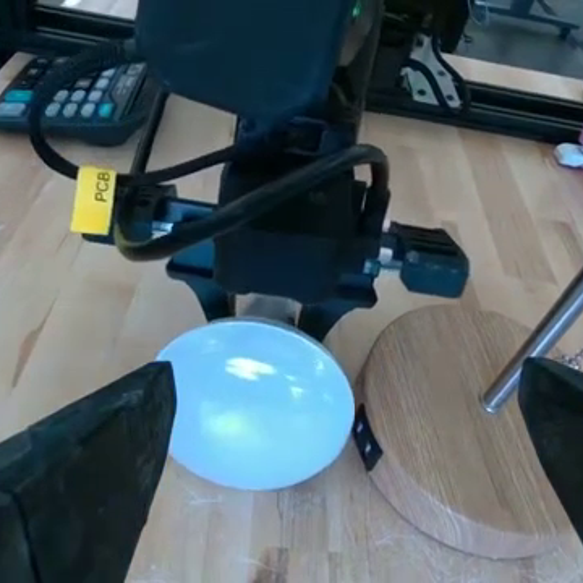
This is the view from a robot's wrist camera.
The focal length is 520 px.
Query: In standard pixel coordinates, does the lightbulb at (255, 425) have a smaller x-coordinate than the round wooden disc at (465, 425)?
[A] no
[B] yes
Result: B
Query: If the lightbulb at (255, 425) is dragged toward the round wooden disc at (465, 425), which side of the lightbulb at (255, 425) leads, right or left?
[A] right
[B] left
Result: A
